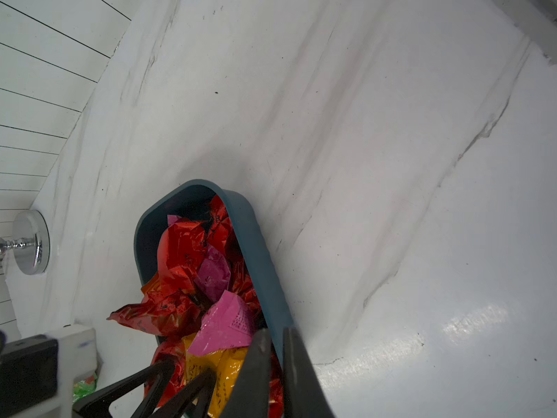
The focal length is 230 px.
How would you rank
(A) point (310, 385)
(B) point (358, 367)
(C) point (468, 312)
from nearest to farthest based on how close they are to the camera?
(A) point (310, 385)
(C) point (468, 312)
(B) point (358, 367)

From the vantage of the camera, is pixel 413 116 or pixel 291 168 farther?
pixel 291 168

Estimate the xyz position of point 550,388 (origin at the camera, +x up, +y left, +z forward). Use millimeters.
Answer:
(-126, -206, 177)

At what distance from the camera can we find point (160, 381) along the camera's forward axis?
198 millimetres

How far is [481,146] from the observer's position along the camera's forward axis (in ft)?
0.62

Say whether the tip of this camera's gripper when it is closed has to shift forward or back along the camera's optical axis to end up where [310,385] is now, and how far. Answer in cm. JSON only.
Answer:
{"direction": "back", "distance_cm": 3.0}

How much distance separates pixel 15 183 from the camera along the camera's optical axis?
1.752 ft

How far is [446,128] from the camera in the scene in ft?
0.65

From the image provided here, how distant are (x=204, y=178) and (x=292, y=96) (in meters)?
0.15

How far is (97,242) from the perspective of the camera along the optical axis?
17.69 inches

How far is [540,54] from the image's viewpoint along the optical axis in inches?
6.83

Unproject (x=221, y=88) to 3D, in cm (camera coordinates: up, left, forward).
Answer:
(14.6, 7.4, 30.4)

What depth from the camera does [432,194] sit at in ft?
0.67

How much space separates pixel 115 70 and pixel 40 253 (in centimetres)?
43.9

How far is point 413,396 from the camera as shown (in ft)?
0.71

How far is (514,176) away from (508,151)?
18 mm

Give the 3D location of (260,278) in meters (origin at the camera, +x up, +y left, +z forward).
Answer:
(-0.058, 0.017, 0.212)

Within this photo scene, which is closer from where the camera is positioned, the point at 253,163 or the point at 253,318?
the point at 253,318

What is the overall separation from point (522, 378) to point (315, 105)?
0.28 m

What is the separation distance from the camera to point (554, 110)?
6.74 inches

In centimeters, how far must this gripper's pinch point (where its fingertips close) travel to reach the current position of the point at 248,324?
12.3

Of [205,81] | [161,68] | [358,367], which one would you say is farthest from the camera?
[161,68]

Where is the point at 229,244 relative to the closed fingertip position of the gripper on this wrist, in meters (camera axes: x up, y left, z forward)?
(0.017, 0.050, 0.141)

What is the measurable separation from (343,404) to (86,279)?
51.1cm

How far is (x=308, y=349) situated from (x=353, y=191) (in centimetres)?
17.0

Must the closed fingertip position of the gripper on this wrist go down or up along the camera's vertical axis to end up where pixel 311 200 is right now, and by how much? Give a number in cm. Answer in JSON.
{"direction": "up", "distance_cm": 6.0}
